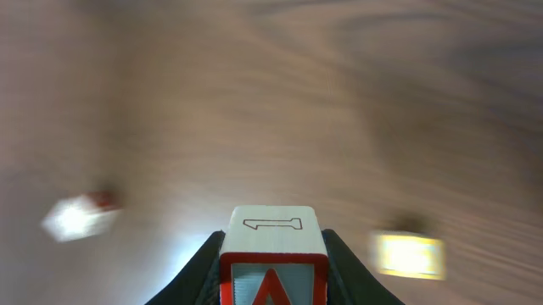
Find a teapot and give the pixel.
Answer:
not in this picture
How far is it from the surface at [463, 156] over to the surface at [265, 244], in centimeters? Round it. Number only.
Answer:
24
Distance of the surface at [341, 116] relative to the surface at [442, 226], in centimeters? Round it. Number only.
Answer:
13
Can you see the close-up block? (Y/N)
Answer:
Y
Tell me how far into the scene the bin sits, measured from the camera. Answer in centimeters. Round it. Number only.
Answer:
not in this picture
